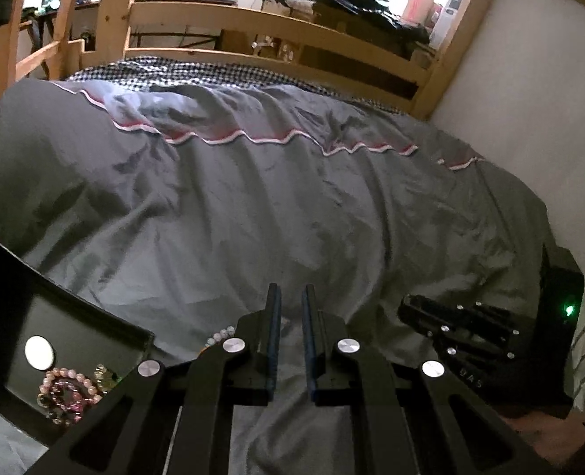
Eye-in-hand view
Prompt: Can you estimate how far the surface at 184,119 is from the surface at 354,353? (Unit: mm)
Response: 427

Prompt: Can you estimate how far the surface at 293,84 is from the surface at 356,113? (Unit: mm)
Response: 226

Prompt: Can you estimate how far the surface at 264,167 is from the surface at 227,14? (Unit: mm)
Response: 539

Prompt: What's the distance from my viewpoint to the surface at 498,189? (Unit: mm)
Response: 506

Prompt: Tell me: the surface at 356,113 or the surface at 264,167, which is nearer the camera?
Response: surface at 264,167

Prompt: how far away is the surface at 184,119 from the camera in this shot
(Unit: mm)
Response: 382

Prompt: Of the surface at 293,84 and the surface at 354,353, which sits deeper in the scene?
Response: surface at 293,84

